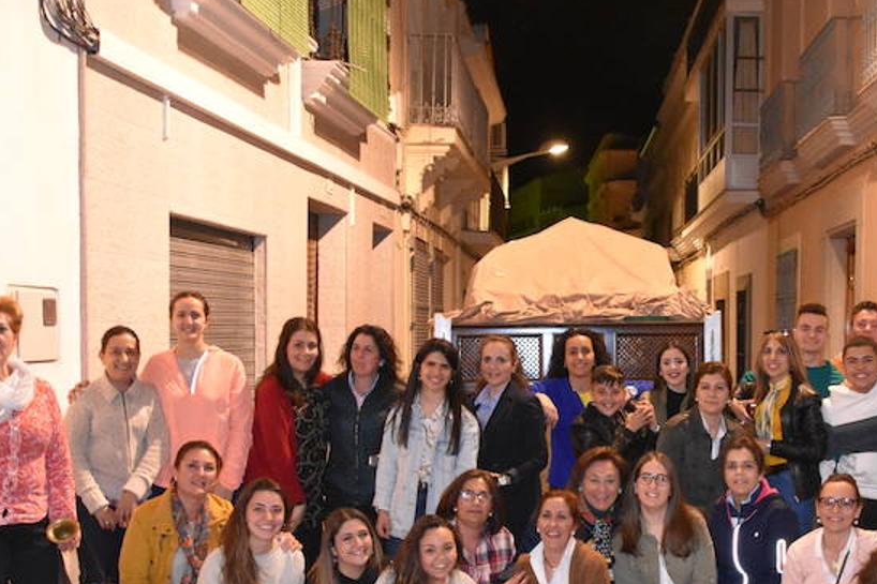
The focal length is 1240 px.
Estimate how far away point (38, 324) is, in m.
6.125
